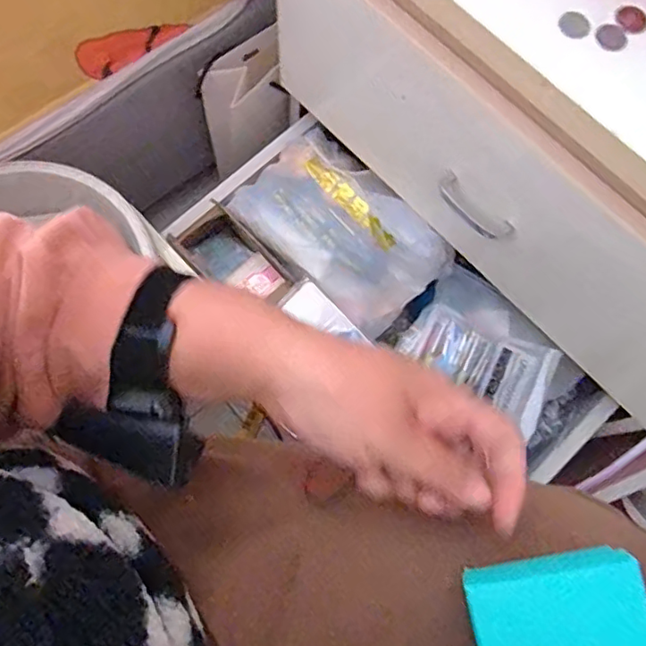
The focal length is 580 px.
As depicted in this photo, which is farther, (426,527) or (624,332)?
(624,332)

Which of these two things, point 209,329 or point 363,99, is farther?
point 363,99

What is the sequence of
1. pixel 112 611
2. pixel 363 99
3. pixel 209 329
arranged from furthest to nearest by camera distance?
pixel 363 99, pixel 209 329, pixel 112 611

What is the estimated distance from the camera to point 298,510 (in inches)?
12.92

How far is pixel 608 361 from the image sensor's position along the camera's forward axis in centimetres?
64.1

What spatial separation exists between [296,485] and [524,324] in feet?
1.184

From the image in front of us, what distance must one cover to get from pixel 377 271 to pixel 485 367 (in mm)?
141

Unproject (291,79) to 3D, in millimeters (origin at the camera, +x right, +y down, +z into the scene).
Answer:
(-37, -288, 690)

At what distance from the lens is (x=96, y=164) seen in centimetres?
62.2

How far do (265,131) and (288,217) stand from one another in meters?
0.153

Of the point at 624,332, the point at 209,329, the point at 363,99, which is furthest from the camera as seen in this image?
the point at 363,99

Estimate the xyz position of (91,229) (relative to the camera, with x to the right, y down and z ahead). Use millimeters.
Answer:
(-115, -47, 288)

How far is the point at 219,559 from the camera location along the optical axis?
327mm

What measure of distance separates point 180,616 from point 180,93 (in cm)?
53.1

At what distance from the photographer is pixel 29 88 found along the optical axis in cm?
52.5

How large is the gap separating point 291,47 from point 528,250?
0.363 m

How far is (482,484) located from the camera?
0.287 meters

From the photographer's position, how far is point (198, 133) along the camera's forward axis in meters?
0.666

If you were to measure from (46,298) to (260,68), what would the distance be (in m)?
0.461

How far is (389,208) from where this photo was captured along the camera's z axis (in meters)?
0.596

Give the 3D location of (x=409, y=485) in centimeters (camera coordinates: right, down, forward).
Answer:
(4.3, 8.1, 28.9)

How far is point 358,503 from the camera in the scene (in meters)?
0.323

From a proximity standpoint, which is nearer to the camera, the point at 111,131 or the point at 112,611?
the point at 112,611
